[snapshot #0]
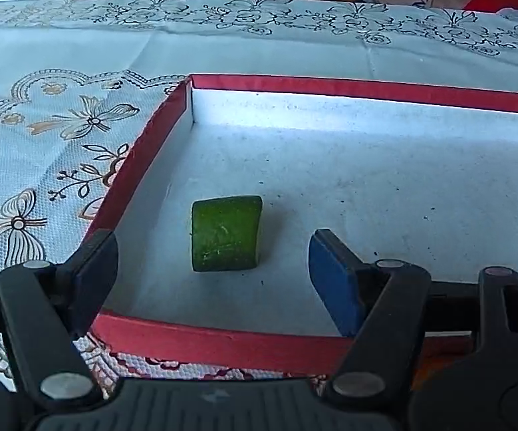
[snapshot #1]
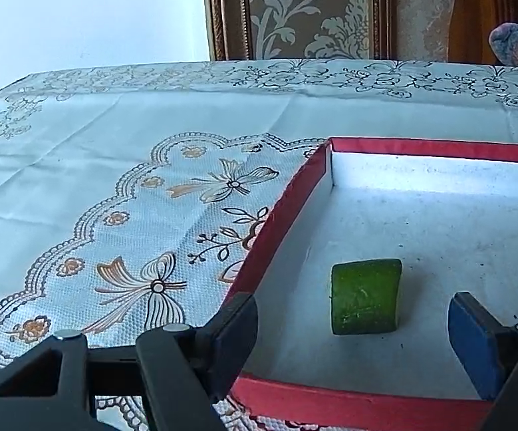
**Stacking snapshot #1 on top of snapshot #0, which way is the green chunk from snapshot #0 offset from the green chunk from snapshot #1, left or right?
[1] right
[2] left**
[2]

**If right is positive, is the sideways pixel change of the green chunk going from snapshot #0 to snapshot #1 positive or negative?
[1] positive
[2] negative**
[1]

